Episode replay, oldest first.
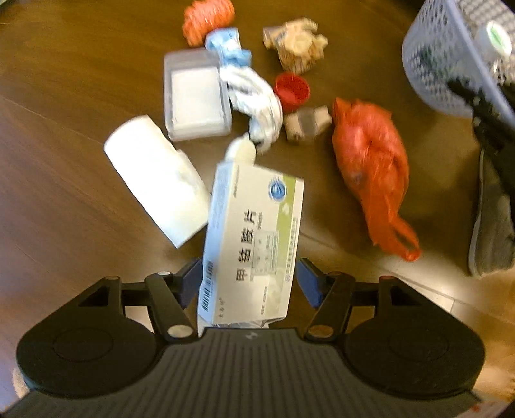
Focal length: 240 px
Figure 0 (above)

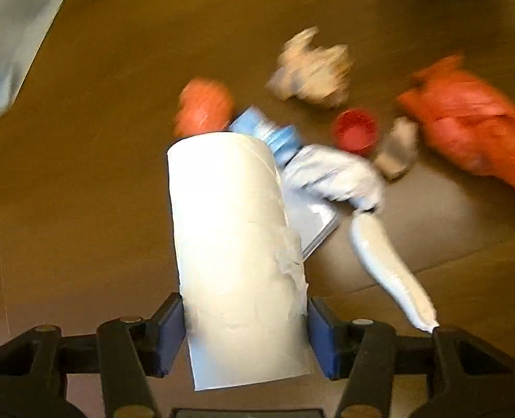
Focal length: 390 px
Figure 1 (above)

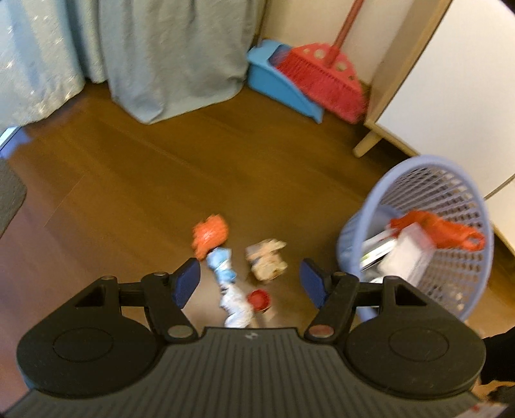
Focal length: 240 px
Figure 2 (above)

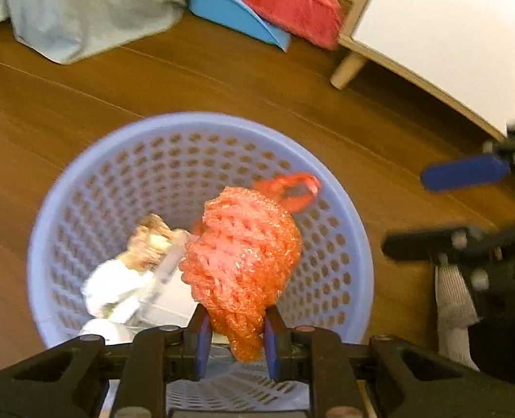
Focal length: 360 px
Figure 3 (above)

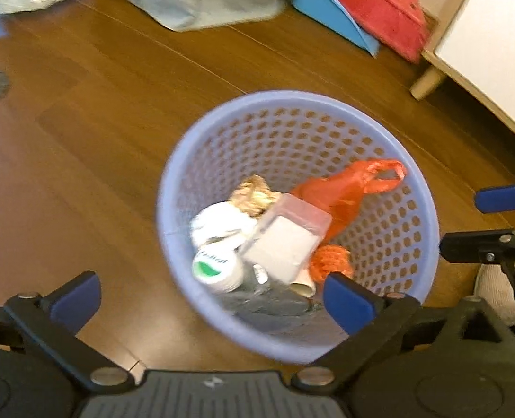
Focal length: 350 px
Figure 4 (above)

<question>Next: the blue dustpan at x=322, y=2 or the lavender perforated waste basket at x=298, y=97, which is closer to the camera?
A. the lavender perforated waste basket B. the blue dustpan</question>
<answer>A. the lavender perforated waste basket</answer>
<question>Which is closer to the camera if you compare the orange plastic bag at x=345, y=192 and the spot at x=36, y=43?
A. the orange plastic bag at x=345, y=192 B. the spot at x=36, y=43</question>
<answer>A. the orange plastic bag at x=345, y=192</answer>
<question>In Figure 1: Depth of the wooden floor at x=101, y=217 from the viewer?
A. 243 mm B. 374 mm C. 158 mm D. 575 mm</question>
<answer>B. 374 mm</answer>
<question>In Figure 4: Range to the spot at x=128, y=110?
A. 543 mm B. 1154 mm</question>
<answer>A. 543 mm</answer>
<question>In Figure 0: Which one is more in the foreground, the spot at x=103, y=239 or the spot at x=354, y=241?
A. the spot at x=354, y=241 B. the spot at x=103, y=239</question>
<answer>B. the spot at x=103, y=239</answer>
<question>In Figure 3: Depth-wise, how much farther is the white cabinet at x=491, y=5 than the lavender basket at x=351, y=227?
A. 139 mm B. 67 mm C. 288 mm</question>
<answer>A. 139 mm</answer>
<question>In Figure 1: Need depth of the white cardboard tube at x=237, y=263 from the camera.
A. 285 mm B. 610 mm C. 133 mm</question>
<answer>C. 133 mm</answer>
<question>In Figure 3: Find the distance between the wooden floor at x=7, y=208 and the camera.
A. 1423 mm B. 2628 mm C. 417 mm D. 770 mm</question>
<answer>C. 417 mm</answer>
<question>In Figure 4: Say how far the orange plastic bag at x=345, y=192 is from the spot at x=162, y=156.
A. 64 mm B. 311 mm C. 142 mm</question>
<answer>B. 311 mm</answer>
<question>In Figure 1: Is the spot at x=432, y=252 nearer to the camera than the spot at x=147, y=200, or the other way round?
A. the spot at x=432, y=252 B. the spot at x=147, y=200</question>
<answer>A. the spot at x=432, y=252</answer>
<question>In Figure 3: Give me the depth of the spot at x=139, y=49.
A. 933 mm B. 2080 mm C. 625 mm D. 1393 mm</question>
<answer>C. 625 mm</answer>
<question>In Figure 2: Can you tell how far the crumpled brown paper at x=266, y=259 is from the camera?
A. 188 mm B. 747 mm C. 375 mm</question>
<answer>C. 375 mm</answer>
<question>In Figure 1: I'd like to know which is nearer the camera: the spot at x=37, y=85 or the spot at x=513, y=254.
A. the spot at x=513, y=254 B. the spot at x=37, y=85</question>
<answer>A. the spot at x=513, y=254</answer>
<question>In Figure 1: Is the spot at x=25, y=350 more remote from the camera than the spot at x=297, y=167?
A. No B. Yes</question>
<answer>A. No</answer>
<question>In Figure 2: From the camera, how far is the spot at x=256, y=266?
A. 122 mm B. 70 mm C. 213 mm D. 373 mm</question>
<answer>D. 373 mm</answer>
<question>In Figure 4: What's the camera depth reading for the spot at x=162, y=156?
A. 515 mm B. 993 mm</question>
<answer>A. 515 mm</answer>
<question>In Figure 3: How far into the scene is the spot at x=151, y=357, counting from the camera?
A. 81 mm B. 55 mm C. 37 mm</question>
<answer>A. 81 mm</answer>
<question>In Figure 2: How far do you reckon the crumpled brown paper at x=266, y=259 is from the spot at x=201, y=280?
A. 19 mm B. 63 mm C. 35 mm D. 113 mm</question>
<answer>D. 113 mm</answer>
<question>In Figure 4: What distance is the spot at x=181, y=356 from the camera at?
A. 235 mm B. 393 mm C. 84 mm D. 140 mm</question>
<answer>B. 393 mm</answer>
